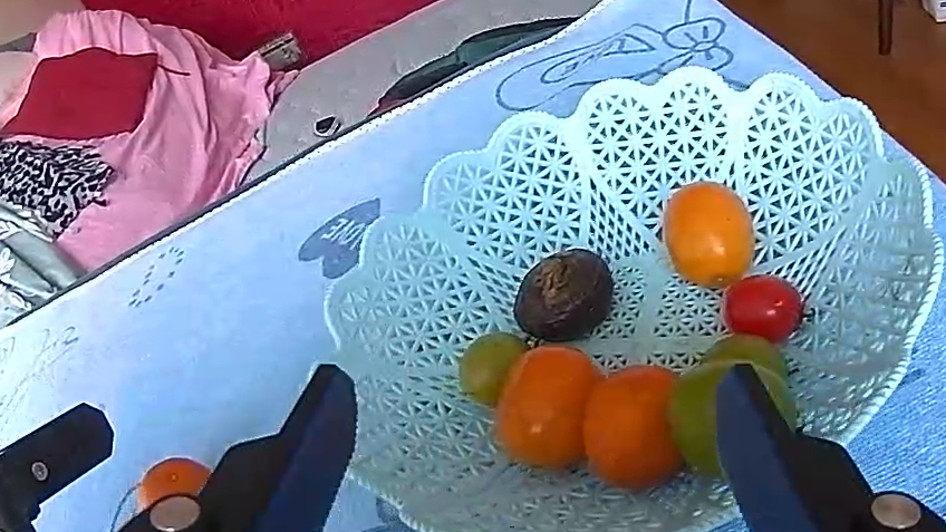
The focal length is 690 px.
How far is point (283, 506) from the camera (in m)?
0.084
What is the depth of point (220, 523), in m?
0.075
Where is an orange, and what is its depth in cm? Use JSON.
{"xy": [633, 452], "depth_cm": 18.5}
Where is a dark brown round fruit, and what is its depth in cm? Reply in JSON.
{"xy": [565, 297], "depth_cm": 25.6}
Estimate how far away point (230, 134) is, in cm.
183.7
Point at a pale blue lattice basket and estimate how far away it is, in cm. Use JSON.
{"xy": [843, 211], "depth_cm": 22.9}
